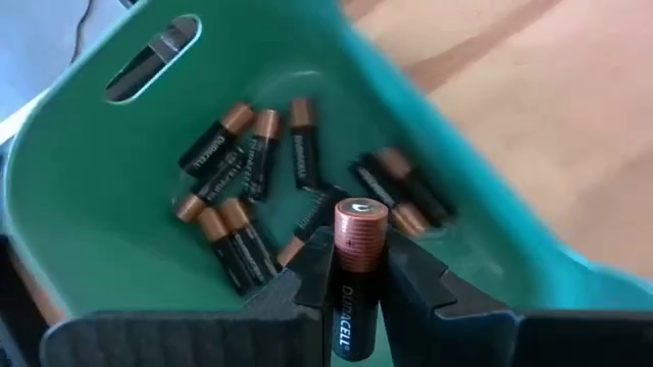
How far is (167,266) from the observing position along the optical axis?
161 millimetres

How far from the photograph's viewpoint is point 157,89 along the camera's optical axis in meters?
0.15

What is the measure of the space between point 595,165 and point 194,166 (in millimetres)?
213

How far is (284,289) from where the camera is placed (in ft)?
0.21

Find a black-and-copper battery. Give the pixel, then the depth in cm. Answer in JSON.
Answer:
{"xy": [357, 255], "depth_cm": 8.4}

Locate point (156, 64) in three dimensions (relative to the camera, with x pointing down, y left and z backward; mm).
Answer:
(-54, 76, -146)

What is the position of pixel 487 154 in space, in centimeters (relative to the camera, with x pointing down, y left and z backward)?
(-1.7, -8.6, -17.8)

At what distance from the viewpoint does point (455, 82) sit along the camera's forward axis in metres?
0.18

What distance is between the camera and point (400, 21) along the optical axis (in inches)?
7.32

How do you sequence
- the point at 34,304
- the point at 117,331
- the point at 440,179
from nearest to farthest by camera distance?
the point at 117,331 → the point at 440,179 → the point at 34,304

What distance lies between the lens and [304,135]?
6.87 inches

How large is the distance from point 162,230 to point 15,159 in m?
0.07

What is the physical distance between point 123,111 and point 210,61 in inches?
1.72

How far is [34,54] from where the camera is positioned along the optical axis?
8.21 inches

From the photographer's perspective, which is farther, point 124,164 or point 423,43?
point 423,43

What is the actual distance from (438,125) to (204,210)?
0.413 ft

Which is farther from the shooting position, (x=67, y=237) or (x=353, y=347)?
(x=67, y=237)

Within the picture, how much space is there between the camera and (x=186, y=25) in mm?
139
